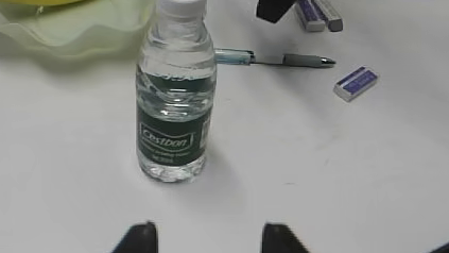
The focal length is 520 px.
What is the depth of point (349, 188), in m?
0.442
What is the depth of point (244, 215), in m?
0.417
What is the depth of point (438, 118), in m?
0.504
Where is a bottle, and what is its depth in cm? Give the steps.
Position in the image: (173, 88)
Edge pixels: (136, 73), (215, 83)
Size in pixels = √((215 - 136)² + (83 - 73)²) = 80 px
Actual size ≈ 5.5 cm
Distance from the camera = focal length · actual size / size in pixels = 520 · 5.5 / 80 = 35.8 cm
